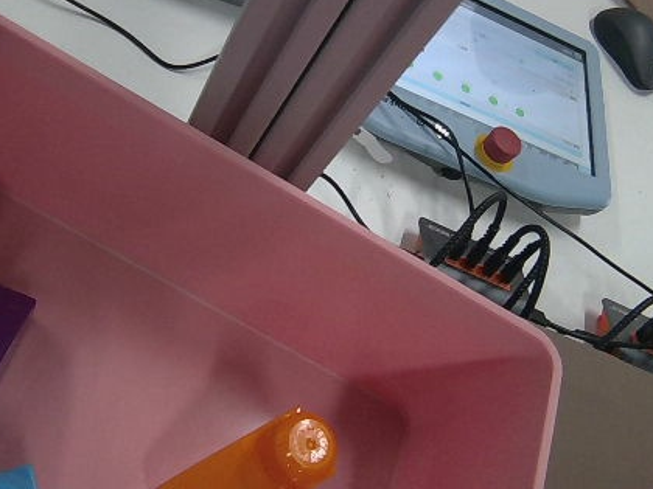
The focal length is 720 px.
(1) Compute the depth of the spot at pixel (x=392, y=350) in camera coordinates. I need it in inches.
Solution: 13.1 in
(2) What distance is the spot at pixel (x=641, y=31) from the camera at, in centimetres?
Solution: 80.5 cm
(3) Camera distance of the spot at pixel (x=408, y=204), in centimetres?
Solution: 58.5 cm
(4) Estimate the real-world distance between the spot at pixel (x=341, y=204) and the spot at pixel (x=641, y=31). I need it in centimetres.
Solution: 46.6 cm
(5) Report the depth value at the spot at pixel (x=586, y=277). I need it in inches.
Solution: 25.1 in
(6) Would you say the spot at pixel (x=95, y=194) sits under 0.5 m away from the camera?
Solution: Yes
